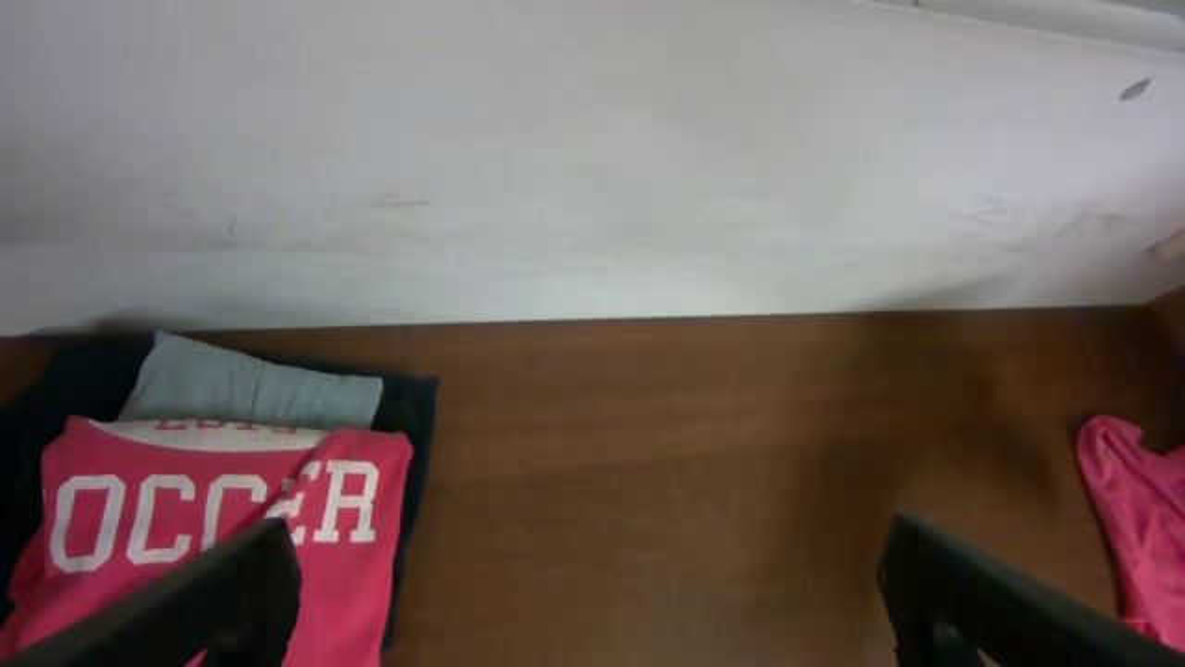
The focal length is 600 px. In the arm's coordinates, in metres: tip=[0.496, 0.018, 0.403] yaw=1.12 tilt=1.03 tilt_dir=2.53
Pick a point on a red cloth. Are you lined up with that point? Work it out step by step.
Red cloth: pixel (158, 484)
Going straight down, the gripper lands at: (438, 666)
Gap right in the image ≈ -0.175 m
Gap up in the image ≈ 0.081 m
Image right, in the arm's axes = (cos(yaw), sin(yaw)) = (cos(1.12), sin(1.12)) = (0.436, 0.900)
Image up, in the arm's axes = (-sin(yaw), cos(yaw)) = (-0.900, 0.436)
Move = gap right * image right + gap up * image up = -0.175 * (0.436, 0.900) + 0.081 * (-0.900, 0.436) = (-0.149, -0.122) m
New position = tip + move = (0.496, 0.018) + (-0.149, -0.122) = (0.347, -0.104) m
Length of the move = sqrt((-0.149)^2 + (-0.122)^2) = 0.193 m
Lined up (within 0.02 m)? 0.193 >= 0.02, so no
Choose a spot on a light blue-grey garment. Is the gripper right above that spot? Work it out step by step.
Light blue-grey garment: pixel (199, 382)
Going straight down, the gripper lands at: (438, 666)
Gap right in the image ≈ -0.183 m
Gap up in the image ≈ 0.156 m
Image right, in the arm's axes = (cos(yaw), sin(yaw)) = (cos(1.12), sin(1.12)) = (0.436, 0.900)
Image up, in the arm's axes = (-sin(yaw), cos(yaw)) = (-0.900, 0.436)
Move = gap right * image right + gap up * image up = -0.183 * (0.436, 0.900) + 0.156 * (-0.900, 0.436) = (-0.220, -0.097) m
New position = tip + move = (0.496, 0.018) + (-0.220, -0.097) = (0.276, -0.079) m
Length of the move = sqrt((-0.220)^2 + (-0.097)^2) = 0.240 m
Lined up (within 0.02 m)? 0.240 >= 0.02, so no
